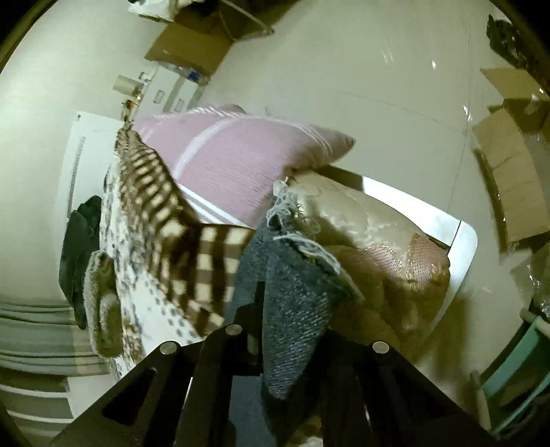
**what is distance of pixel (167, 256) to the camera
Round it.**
18 cm.

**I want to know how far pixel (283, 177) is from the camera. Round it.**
17 cm.

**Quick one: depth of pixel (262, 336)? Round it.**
7 cm.

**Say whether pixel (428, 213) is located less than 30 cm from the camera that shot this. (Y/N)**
Y.

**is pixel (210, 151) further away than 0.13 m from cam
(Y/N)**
Y.

